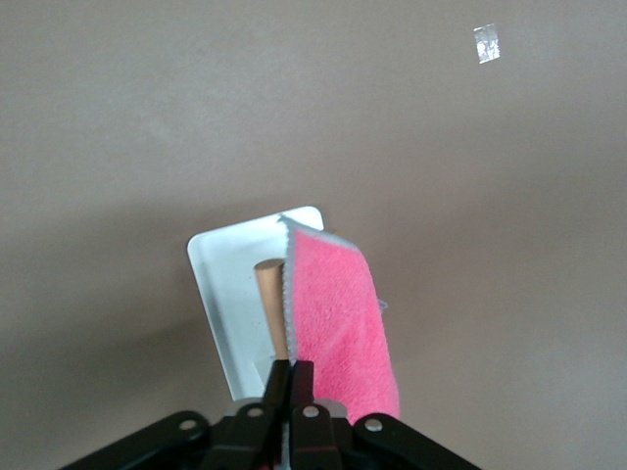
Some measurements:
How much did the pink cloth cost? Can't tell from the photo.
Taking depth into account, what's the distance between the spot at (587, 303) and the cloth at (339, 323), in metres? 0.416 m
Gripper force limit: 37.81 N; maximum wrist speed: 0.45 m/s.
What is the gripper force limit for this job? The gripper force limit is 37.81 N.
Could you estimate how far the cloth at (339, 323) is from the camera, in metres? 0.183 m
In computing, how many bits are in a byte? Eight bits.
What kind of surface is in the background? It is a plain, smooth, greyish-brown surface.
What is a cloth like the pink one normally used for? It is normally used for wiping and cleaning surfaces.
